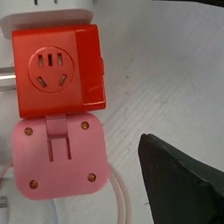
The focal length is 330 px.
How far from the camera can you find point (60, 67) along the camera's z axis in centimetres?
21.4

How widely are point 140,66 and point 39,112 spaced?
0.360 ft

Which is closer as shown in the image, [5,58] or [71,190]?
[71,190]

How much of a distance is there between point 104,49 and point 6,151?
4.66 inches

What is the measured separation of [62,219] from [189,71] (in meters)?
0.165

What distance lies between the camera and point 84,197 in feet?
0.913

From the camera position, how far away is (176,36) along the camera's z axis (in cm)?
29.3

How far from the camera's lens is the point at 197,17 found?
0.975ft

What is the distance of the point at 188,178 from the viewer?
0.332ft

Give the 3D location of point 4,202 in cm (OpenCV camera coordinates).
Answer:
(-8.6, 7.3, 26.0)

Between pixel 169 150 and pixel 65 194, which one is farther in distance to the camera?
pixel 65 194

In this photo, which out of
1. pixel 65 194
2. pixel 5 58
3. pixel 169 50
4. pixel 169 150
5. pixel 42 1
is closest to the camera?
pixel 169 150

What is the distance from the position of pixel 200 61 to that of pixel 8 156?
18.3cm

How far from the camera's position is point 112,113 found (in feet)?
0.925

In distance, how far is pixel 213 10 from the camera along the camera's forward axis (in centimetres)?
30.0

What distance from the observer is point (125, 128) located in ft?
0.934

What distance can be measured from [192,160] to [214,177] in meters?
0.017

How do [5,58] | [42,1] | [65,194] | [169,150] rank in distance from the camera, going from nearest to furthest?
[169,150]
[42,1]
[65,194]
[5,58]

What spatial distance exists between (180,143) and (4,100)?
153 mm

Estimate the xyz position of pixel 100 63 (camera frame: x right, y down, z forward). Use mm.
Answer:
(-8, -32, 220)

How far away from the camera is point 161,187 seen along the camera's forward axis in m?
0.124

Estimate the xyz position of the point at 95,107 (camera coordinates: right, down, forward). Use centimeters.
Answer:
(-1.2, -0.3, 22.1)

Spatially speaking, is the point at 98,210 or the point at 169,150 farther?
the point at 98,210
